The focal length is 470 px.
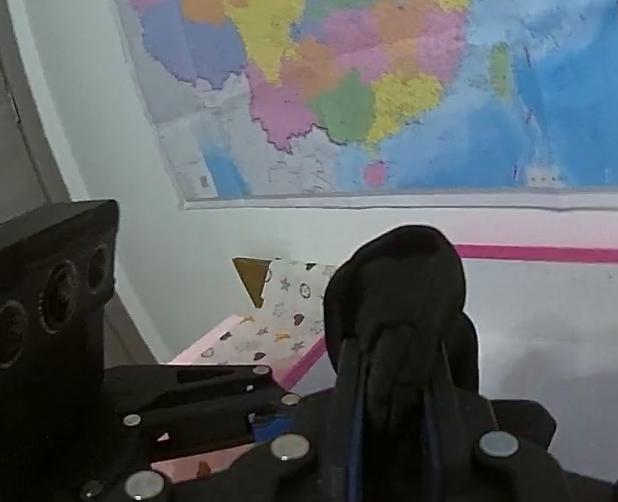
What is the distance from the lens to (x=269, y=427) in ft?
0.530

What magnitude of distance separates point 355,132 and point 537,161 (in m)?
0.196

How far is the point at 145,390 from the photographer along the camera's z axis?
6.86 inches

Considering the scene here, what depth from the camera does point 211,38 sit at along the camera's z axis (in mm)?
580

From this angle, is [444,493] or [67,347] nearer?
[444,493]

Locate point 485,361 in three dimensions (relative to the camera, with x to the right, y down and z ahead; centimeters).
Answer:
(16.1, 10.5, 41.0)

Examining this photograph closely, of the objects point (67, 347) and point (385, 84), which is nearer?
point (67, 347)

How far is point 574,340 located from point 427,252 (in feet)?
1.116

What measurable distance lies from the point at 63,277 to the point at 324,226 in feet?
1.586

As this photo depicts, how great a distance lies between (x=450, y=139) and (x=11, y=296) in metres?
0.377

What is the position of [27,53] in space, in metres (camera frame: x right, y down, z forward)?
(-0.951, -0.616, 1.248)

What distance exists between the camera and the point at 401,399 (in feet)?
0.319

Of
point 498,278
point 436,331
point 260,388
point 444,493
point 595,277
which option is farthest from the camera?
point 498,278

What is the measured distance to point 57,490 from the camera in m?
0.113

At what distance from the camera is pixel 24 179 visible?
1316mm

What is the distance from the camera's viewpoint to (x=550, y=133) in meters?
0.326

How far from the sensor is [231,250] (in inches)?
32.76

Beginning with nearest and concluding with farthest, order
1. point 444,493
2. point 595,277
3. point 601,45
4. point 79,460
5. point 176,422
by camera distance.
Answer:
point 444,493 → point 79,460 → point 176,422 → point 601,45 → point 595,277

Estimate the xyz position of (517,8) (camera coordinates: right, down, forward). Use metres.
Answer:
(0.148, -0.182, 0.293)

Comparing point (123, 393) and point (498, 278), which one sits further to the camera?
point (498, 278)

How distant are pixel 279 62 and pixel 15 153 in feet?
3.963

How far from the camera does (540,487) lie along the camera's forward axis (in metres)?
0.063

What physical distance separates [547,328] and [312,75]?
1.142 feet
